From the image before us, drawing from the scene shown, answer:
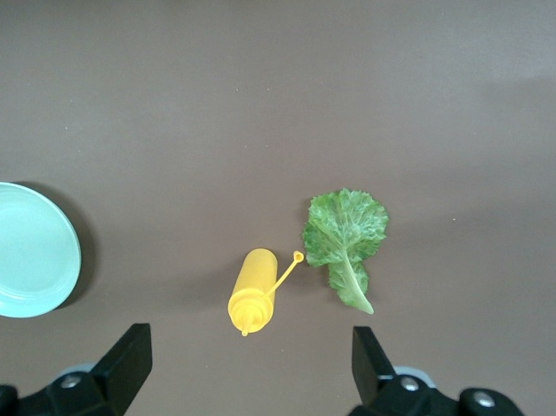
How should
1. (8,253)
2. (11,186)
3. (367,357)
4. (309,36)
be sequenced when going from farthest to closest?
(8,253) → (11,186) → (309,36) → (367,357)

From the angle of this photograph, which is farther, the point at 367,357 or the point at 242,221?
the point at 242,221

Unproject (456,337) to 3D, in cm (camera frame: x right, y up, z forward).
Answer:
(26.6, -19.4, 50.9)

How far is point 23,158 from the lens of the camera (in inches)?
18.62

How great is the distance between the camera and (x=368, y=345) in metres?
0.127

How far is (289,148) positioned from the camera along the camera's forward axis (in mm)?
460

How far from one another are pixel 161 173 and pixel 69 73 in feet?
0.572

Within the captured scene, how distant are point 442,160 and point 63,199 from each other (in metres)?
0.527

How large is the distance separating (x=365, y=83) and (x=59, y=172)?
0.434 meters

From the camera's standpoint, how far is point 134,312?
516 millimetres

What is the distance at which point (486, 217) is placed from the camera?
0.471 metres

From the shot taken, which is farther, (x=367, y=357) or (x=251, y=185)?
(x=251, y=185)

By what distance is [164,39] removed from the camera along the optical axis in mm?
437

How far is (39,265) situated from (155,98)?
11.81 inches

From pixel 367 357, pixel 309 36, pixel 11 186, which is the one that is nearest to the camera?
pixel 367 357

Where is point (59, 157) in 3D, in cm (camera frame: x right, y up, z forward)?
(-30.3, 7.0, 47.1)

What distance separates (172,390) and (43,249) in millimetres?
292

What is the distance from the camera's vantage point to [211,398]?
542 millimetres

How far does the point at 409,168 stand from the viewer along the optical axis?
461 mm

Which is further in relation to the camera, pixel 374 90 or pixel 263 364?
pixel 263 364

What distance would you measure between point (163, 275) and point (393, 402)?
17.89 inches

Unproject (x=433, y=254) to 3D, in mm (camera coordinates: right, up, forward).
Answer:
(220, -65, 484)

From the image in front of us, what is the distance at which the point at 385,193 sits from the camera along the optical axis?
46.9cm
